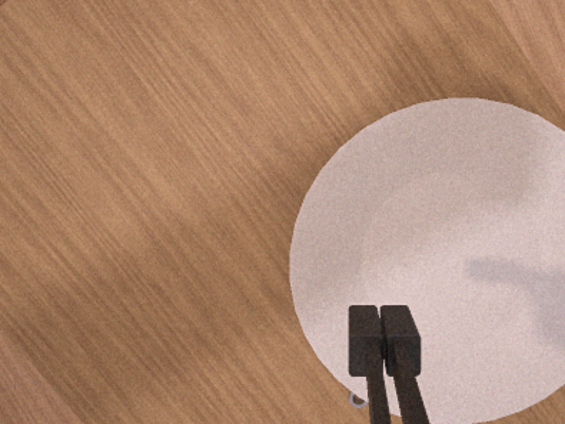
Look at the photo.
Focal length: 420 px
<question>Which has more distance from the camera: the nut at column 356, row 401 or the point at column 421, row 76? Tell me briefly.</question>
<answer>The nut at column 356, row 401 is more distant.</answer>
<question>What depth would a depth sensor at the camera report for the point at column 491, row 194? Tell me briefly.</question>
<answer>The point at column 491, row 194 sits about 255 mm away.</answer>
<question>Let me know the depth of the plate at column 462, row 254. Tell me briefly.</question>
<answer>Maybe 265 mm.</answer>
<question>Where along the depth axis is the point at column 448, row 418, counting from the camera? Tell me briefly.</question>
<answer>It's 269 mm away.</answer>
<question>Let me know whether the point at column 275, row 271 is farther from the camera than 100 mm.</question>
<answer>Yes.</answer>
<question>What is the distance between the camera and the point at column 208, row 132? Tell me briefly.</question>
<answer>Its depth is about 280 mm.</answer>
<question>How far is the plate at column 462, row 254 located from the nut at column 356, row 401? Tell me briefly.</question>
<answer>Just about 126 mm.</answer>
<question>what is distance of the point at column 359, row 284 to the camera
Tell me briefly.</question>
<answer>Its depth is about 278 mm.</answer>
